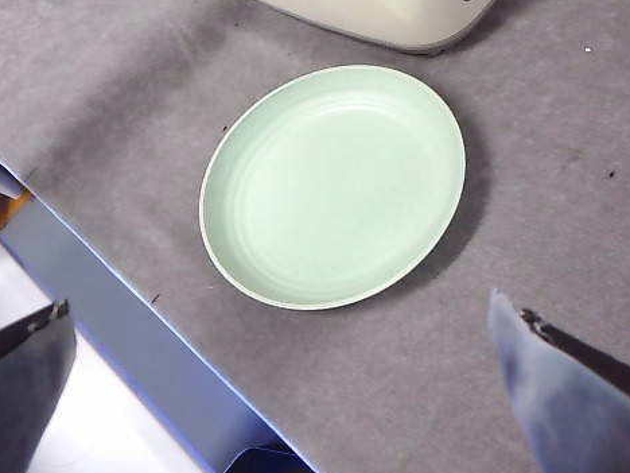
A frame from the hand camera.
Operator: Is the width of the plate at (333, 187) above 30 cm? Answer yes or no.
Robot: No
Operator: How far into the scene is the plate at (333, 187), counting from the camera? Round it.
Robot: 45 cm
